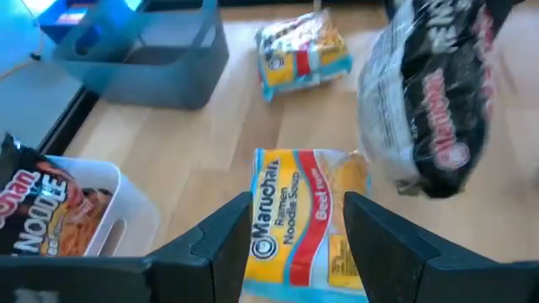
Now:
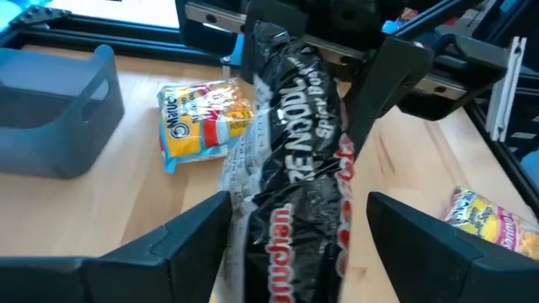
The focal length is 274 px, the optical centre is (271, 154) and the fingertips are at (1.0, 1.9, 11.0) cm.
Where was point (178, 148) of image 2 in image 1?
[274, 78]
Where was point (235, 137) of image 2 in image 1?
[326, 64]
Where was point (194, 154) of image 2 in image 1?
[289, 83]
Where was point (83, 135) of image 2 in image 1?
[201, 72]
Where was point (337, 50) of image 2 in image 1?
out of view
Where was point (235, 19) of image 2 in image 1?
out of view
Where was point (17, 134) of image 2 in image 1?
[153, 71]
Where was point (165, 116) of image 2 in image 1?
[262, 52]
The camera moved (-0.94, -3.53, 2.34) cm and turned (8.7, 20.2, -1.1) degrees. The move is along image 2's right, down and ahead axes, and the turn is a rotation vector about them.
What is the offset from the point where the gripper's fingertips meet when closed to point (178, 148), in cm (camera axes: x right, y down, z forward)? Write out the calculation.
In image 1: (274, 78)
Lens distortion: small
With the camera's turn undone = (274, 78) rotated by (-8.7, -20.2, 1.1) degrees = (176, 118)
Disparity in y = 118 − 148 = -30 px
Pixels from centre = 118 − 154 = -36 px
Depth = (focal length × move down − pixels from centre × move ahead) ÷ disparity = (274 × (-3.53) − (-36) × 2.34) ÷ (-30) = (-967.22 − (-84.24)) ÷ (-30) = -882.98 ÷ (-30) = 29.4 cm
Right of the camera = (x − centre x) × depth ÷ focal length = (178 − 271) × 29.4 ÷ 274 = -10.0 cm
Down from the camera = (y − centre y) × depth ÷ focal length = (148 − 154) × 29.4 ÷ 274 = -0.6 cm
From the fingertips = (right, down, depth) − fingertips = (-10.0, -0.6, 29.4) − (1.0, 1.9, 11.0) = (-11.0, -2.5, 18.4) cm
Between the fingers? no
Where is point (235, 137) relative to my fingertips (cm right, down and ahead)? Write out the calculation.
In image 1: (326, 64)
Lens distortion: small
With the camera's turn undone = (326, 64) rotated by (-8.7, -20.2, 1.1) degrees = (229, 109)
Disparity in y = 109 − 137 = -28 px
Pixels from centre = 109 − 154 = -45 px
Depth = (focal length × move down − pixels from centre × move ahead) ÷ disparity = (274 × (-3.53) − (-45) × 2.34) ÷ (-28) = (-967.22 − (-105.3)) ÷ (-28) = -861.92 ÷ (-28) = 30.8 cm
Right of the camera = (x − centre x) × depth ÷ focal length = (235 − 271) × 30.8 ÷ 274 = -4.0 cm
Down from the camera = (y − centre y) × depth ÷ focal length = (137 − 154) × 30.8 ÷ 274 = -1.9 cm
From the fingertips = (right, down, depth) − fingertips = (-4.0, -1.9, 30.8) − (1.0, 1.9, 11.0) = (-5.0, -3.8, 19.8) cm
Between the fingers? no
